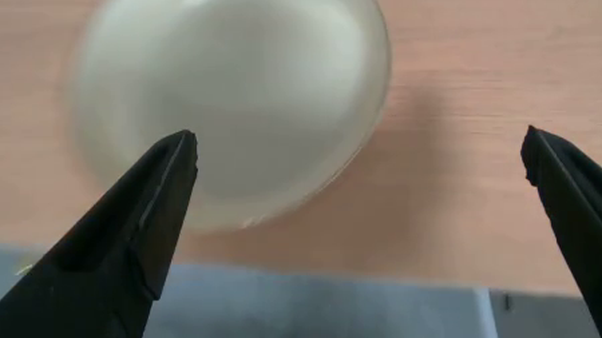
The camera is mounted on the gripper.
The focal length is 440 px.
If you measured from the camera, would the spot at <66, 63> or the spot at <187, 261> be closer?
The spot at <187, 261>, it seems.

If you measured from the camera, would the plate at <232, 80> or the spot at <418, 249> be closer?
The spot at <418, 249>, it seems.

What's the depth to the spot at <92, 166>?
Looks like 221 mm.

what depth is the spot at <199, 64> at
Roughly 230 mm.

